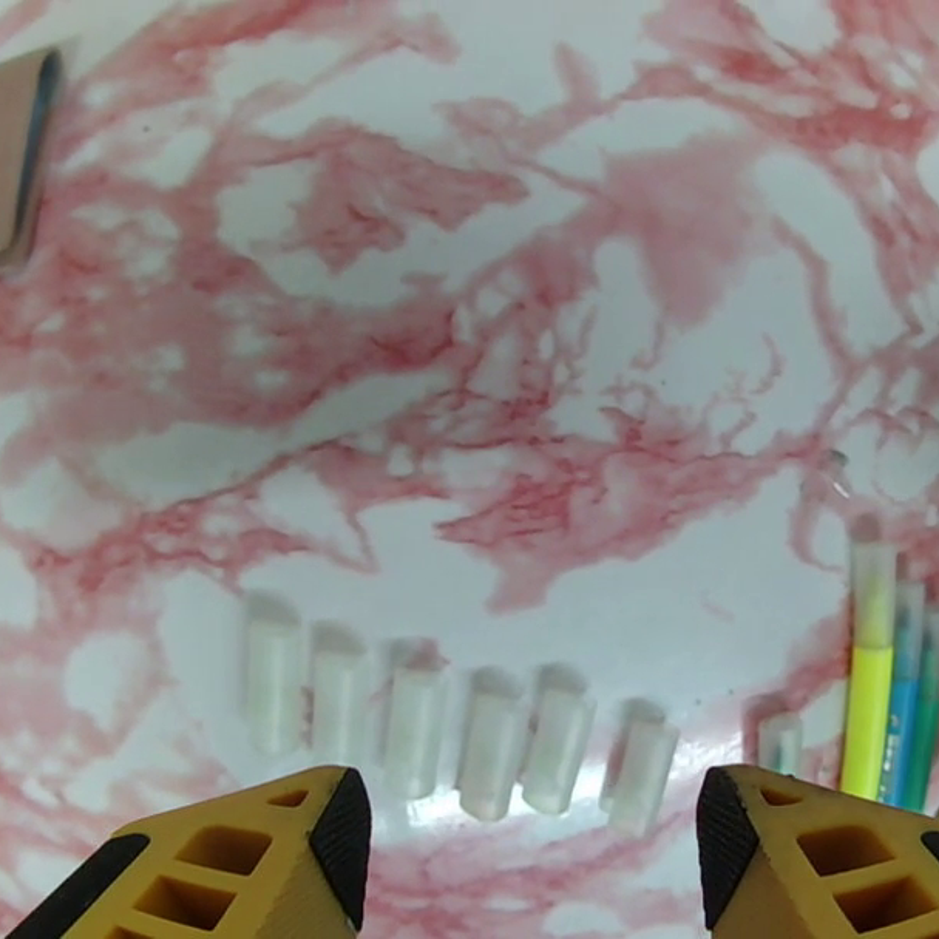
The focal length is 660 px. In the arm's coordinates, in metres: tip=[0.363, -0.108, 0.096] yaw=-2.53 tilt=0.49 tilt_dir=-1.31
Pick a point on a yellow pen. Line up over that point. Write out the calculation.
Yellow pen: pixel (871, 559)
Where the gripper would land: (481, 645)
Offset right in the image ≈ 0.130 m
Offset up in the image ≈ 0.019 m
Image right, in the arm's axes = (cos(yaw), sin(yaw)) = (cos(-2.53), sin(-2.53)) = (-0.819, -0.574)
Image up, in the arm's axes = (-sin(yaw), cos(yaw)) = (0.574, -0.819)
Move = offset right × image right + offset up × image up = 0.130 × (-0.819, -0.574) + 0.019 × (0.574, -0.819) = (-0.096, -0.090) m
Target = tip + move = (0.363, -0.108) + (-0.096, -0.090) = (0.267, -0.198) m
Length of the move = √((-0.096)² + (-0.090)²) = 0.132 m
Lined up before moving (within 0.02 m)? 0.132 ≥ 0.02, so no
